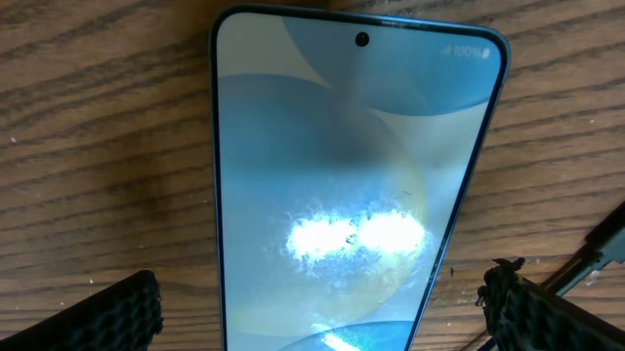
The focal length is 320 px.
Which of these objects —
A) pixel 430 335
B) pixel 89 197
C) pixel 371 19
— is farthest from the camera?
pixel 430 335

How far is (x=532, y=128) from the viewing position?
0.096 m

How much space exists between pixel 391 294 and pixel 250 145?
74 mm

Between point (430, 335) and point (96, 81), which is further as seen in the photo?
point (430, 335)

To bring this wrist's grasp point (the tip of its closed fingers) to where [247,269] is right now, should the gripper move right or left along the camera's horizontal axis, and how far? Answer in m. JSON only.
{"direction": "left", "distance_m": 0.022}

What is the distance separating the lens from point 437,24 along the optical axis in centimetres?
7.6

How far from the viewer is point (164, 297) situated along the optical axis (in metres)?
0.127

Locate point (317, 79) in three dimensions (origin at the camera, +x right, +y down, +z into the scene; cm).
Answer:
(0.1, -2.5, 8.1)

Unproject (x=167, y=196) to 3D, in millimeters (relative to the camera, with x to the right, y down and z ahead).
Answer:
(-49, 7, 107)

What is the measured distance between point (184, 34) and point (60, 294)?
0.117 m

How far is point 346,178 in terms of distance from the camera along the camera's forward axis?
9.4 centimetres

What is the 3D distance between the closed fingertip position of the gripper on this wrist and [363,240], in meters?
0.023

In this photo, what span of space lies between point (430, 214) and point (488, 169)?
0.080ft

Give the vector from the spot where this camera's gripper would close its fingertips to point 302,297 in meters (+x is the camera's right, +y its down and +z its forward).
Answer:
(-0.003, 0.011, 0.021)

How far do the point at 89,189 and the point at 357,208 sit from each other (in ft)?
0.293

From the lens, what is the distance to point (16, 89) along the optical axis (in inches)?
3.59

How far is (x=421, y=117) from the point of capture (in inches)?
3.36

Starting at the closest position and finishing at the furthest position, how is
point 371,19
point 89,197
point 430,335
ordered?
point 371,19, point 89,197, point 430,335

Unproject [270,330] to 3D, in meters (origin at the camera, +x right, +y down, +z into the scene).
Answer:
(-0.017, 0.060, 0.123)

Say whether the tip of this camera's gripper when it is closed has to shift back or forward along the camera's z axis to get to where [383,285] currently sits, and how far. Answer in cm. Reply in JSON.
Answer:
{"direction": "forward", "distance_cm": 1.8}

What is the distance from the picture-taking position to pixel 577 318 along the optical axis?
6.8 cm

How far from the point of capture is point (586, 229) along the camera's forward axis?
11.2 centimetres

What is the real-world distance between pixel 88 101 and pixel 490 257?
0.144 metres

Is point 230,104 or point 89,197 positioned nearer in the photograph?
point 230,104

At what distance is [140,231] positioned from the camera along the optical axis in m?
0.113

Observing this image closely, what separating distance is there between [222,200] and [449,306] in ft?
0.329
